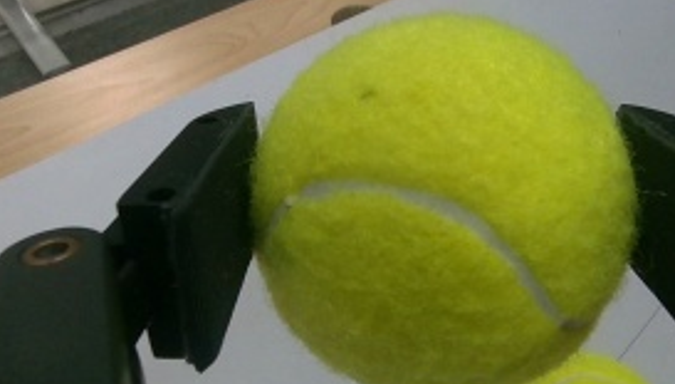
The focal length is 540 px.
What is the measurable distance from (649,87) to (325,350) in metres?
0.39

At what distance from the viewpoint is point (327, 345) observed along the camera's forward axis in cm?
7.5

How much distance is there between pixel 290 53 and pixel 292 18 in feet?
0.28

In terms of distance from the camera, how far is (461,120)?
0.06 metres

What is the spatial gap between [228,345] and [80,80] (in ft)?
0.85

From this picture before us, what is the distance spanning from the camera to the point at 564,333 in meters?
0.07

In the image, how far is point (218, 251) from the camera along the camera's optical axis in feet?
0.28

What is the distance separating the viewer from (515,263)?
6.1 centimetres

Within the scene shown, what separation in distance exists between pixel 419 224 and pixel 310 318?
0.02 meters

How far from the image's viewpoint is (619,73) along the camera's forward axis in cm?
38.8

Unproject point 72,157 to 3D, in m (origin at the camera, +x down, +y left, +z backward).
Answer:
(-0.020, 0.152, -0.331)

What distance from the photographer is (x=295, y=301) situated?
7.6 centimetres

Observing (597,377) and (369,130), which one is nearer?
(369,130)

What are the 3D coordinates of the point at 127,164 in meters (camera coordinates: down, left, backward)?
(-0.016, 0.120, -0.327)

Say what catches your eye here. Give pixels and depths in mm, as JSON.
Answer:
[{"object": "ball", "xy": [438, 199], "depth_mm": 60}]

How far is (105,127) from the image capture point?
38.2 cm

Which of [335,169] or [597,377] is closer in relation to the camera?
[335,169]

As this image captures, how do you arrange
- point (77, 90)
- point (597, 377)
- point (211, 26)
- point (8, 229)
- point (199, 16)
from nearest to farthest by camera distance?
point (597, 377), point (8, 229), point (77, 90), point (211, 26), point (199, 16)
